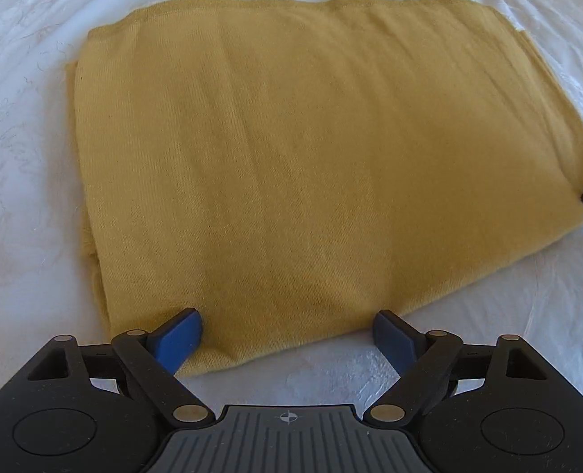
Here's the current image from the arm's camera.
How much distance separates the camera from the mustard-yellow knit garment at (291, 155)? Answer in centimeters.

Approx. 16.4 cm

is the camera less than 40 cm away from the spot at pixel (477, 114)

Yes

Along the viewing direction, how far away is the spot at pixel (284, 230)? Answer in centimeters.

Approx. 15.0 cm

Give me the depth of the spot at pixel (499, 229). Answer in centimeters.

Approx. 16.0 cm

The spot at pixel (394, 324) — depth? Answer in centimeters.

Approx. 11.7 cm

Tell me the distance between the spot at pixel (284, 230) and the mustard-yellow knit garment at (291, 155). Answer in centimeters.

Approx. 4.0 cm

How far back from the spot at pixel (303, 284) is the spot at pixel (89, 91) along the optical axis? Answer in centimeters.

Approx. 2.5 cm

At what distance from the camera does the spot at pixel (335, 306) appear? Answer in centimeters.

Approx. 13.9 cm

